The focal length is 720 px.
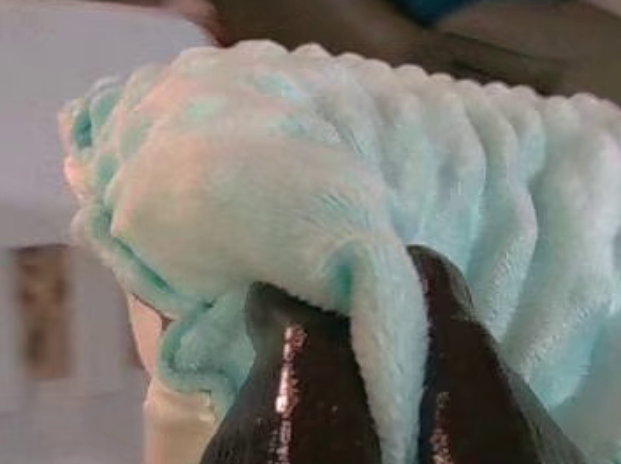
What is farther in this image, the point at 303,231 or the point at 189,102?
the point at 189,102

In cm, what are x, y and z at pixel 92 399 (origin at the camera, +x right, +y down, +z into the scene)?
(-18.2, 14.0, 59.5)

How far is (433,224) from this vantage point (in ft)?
0.39

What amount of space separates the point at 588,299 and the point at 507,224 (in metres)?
0.02

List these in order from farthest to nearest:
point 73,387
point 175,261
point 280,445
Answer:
1. point 73,387
2. point 175,261
3. point 280,445

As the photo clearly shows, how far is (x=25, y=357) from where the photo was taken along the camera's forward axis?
607 millimetres

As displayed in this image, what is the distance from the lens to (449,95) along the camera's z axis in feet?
0.46

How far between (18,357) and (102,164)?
0.53 metres

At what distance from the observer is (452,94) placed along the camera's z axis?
0.14 meters

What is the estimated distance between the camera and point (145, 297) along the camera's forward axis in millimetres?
110

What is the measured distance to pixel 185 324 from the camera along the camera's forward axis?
0.11 m

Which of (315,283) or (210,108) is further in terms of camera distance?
(210,108)

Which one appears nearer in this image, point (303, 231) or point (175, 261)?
point (303, 231)

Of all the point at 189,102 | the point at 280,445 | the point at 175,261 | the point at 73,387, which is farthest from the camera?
the point at 73,387

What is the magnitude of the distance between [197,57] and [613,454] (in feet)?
0.33

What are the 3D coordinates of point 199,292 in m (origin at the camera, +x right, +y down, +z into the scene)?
(-0.016, 0.009, 0.104)

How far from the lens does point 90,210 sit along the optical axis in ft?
0.42

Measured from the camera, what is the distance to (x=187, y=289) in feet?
0.34

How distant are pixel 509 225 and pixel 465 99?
36 mm

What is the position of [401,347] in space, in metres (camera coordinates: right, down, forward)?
(0.009, 0.011, 0.067)

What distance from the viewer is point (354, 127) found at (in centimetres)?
12.5

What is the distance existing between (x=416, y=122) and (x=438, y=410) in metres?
0.08

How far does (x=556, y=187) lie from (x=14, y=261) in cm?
55.5
